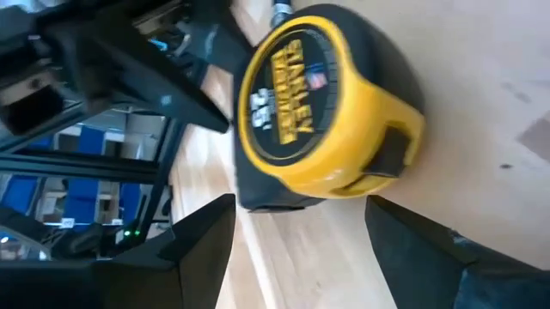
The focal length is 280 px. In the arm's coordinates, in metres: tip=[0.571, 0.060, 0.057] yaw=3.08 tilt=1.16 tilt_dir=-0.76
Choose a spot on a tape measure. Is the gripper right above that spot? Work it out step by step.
Tape measure: pixel (326, 112)
Going straight down, the gripper lands at: (302, 203)
Gap right in the picture ≈ 0.023 m
Gap up in the picture ≈ 0.027 m
Picture right, in the arm's axes = (cos(yaw), sin(yaw)) = (cos(3.08), sin(3.08)) = (-0.998, 0.062)
Picture up, in the arm's axes = (-sin(yaw), cos(yaw)) = (-0.062, -0.998)
Move = gap right × picture right + gap up × picture up = 0.023 × (-0.998, 0.062) + 0.027 × (-0.062, -0.998) = (-0.025, -0.026) m
New position = tip + move = (0.571, 0.060) + (-0.025, -0.026) = (0.546, 0.034) m
Length of the move = √((-0.025)² + (-0.026)²) = 0.036 m
Lined up (within 0.02 m)? 0.036 ≥ 0.02, so no
